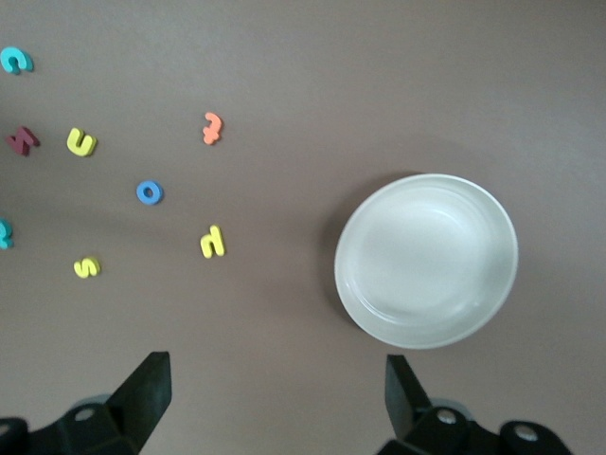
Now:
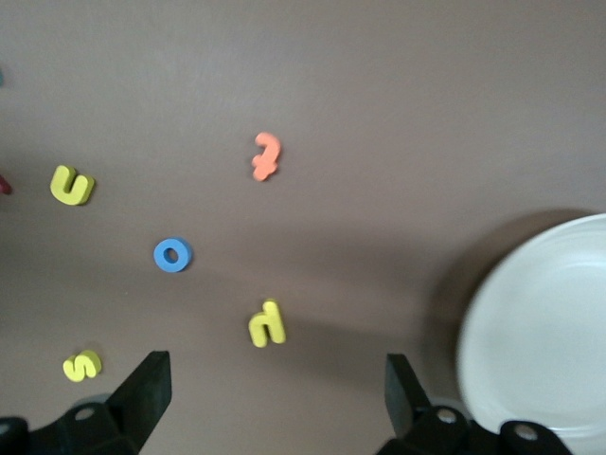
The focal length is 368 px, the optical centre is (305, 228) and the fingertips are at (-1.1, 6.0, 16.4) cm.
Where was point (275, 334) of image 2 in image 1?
[218, 249]
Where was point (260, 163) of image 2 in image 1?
[208, 132]
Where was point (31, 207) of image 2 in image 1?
[53, 155]
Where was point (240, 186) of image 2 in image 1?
[195, 147]
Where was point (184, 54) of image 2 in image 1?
[158, 56]
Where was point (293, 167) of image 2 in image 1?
[230, 136]
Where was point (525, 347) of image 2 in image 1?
[379, 257]
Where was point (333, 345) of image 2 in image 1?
[257, 257]
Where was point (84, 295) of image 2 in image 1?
[89, 218]
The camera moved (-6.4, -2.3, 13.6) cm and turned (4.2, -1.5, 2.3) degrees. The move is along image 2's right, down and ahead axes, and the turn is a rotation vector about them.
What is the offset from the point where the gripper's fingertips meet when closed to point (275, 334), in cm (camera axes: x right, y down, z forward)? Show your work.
Match in image 1: (218, 249)
Lens distortion: small
With the camera's turn undone = (218, 249) rotated by (-4.2, 1.5, -2.3) degrees = (229, 279)
Shift in y = 279 − 334 = -55 px
Pixels from centre = 279 − 228 = 51 px
Depth = (focal length × move down − pixels from centre × move ahead) / shift = (368 × (-2.3) − 51 × 13.6) / (-55) = (-846.4 − 693.6) / (-55) = -1540 / (-55) = 28.0 cm
Right of the camera = (x − centre x) × depth / focal length = (275 − 305) × 28.0 / 368 = -2.3 cm
Down from the camera = (y − centre y) × depth / focal length = (334 − 228) × 28.0 / 368 = 8.1 cm
From the fingertips = (right, down, depth) − fingertips = (-2.3, 8.1, 28.0) − (-1.1, 6.0, 16.4) = (-1.2, 2.1, 11.6) cm
Would the fingertips close on that exact spot? no
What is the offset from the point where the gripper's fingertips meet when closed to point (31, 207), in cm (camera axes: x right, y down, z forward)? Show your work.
Match in image 1: (53, 155)
Lens distortion: small, but the point shifts too little to triangulate reliably
Estimated depth ≈ 26.5 cm
Right of the camera ≈ -20.0 cm
Down from the camera ≈ -1.6 cm
From the fingertips = (right, down, depth) − fingertips = (-20.0, -1.6, 26.5) − (-1.1, 6.0, 16.4) = (-18.9, -7.6, 10.1) cm
Would the fingertips close on that exact spot? no
